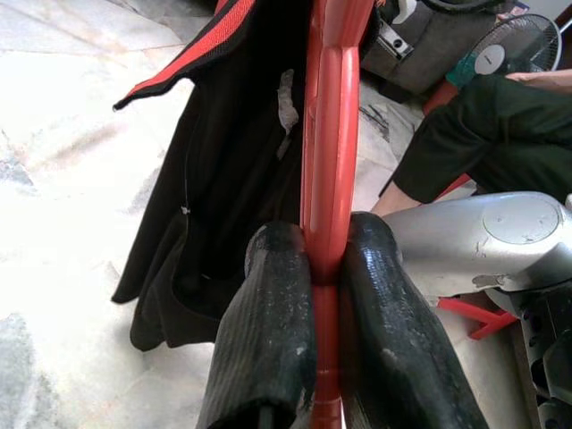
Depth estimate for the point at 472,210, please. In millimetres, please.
281
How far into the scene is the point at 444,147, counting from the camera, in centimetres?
69.5
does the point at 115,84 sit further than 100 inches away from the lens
Nope
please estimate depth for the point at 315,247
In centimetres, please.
7.6
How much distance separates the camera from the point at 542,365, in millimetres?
229
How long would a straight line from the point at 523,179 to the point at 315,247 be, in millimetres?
712
